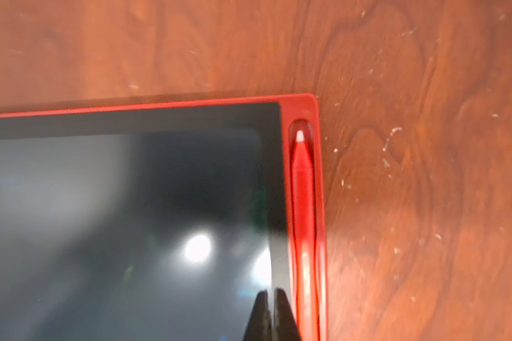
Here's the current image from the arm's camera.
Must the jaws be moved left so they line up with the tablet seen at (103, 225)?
Yes
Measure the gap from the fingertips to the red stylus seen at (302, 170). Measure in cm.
4.8 cm
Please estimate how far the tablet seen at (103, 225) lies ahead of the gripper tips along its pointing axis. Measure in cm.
4.1 cm
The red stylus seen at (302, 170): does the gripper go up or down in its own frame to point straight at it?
Up
